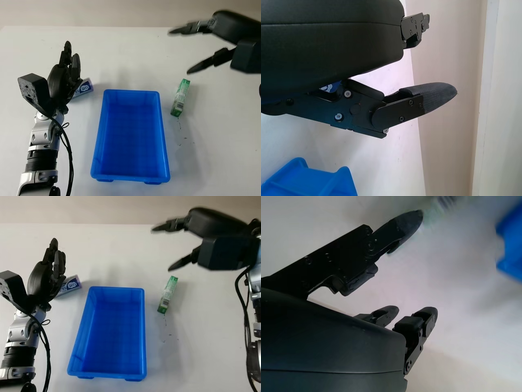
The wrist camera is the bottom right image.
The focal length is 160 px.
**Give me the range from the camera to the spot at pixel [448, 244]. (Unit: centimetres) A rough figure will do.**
24 centimetres

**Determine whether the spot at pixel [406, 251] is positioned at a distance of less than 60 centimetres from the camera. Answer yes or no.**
Yes

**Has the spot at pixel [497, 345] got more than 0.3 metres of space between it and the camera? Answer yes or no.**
Yes

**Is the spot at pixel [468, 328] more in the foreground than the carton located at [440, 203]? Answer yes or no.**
No

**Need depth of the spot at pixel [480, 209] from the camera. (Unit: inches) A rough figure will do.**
8 inches

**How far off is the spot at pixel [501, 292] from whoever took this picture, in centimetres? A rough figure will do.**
28 centimetres

